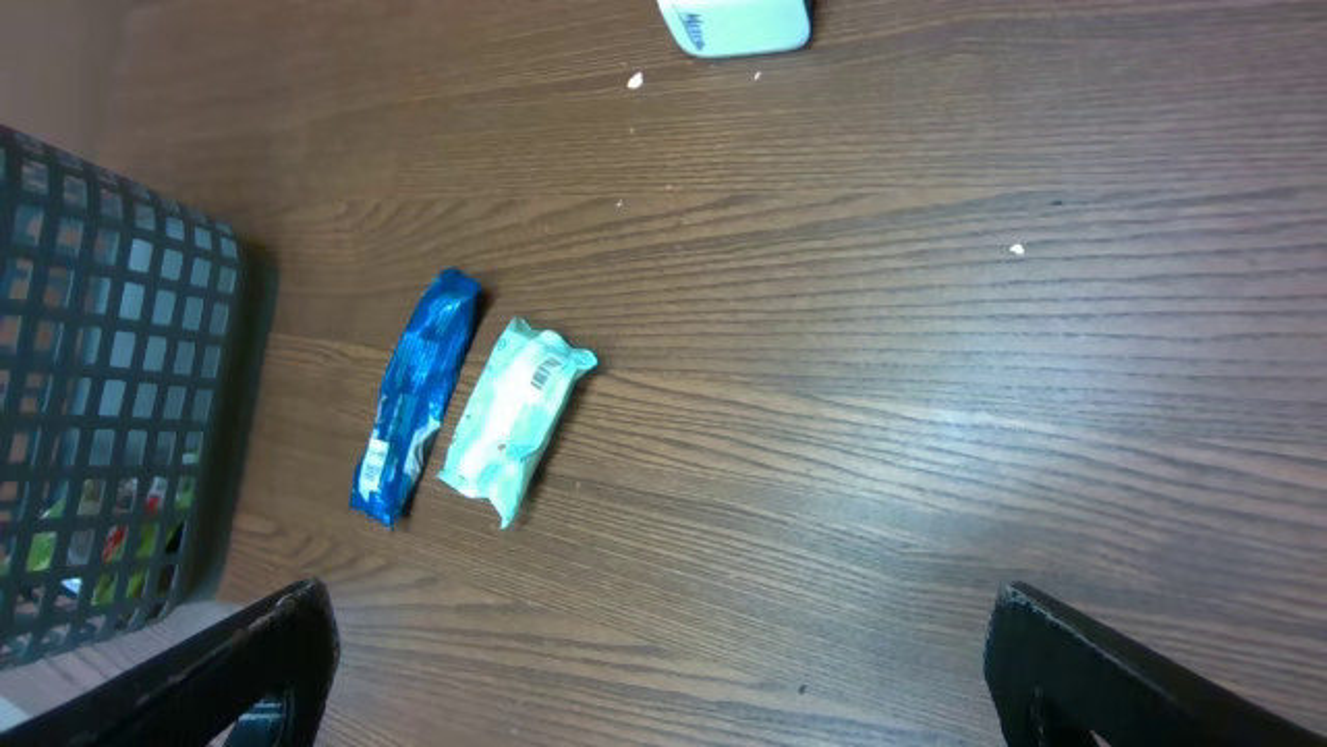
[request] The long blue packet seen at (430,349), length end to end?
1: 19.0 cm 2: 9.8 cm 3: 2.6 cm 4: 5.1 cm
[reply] 1
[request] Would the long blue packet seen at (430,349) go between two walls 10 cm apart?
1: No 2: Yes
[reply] 2
